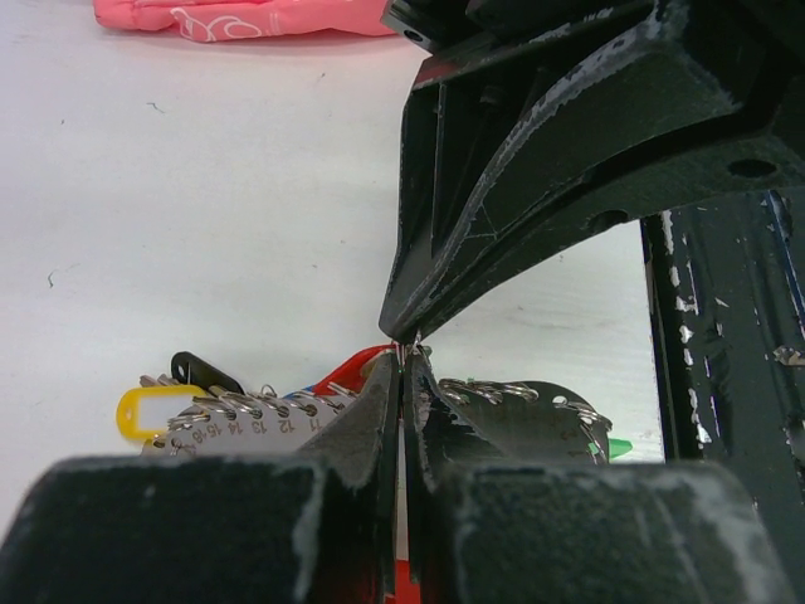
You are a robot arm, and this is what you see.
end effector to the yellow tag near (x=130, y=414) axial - 0.016 meters
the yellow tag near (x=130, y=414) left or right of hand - left
